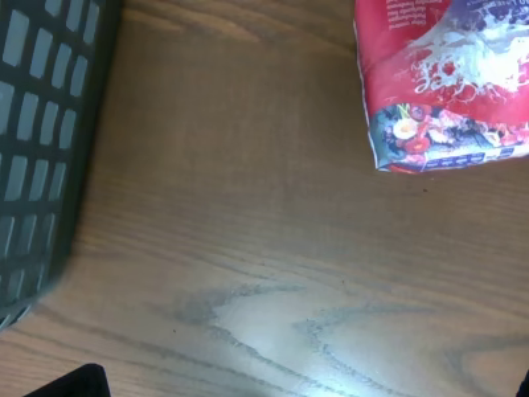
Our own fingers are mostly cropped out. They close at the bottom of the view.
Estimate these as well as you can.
(1) You're trying to reach the pink-red snack bag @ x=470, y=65. Move left or right?
Solution: Right
(2) Is the gripper going to be short of the pink-red snack bag even after moving 14 cm in the direction it points? (yes/no)
Solution: Yes
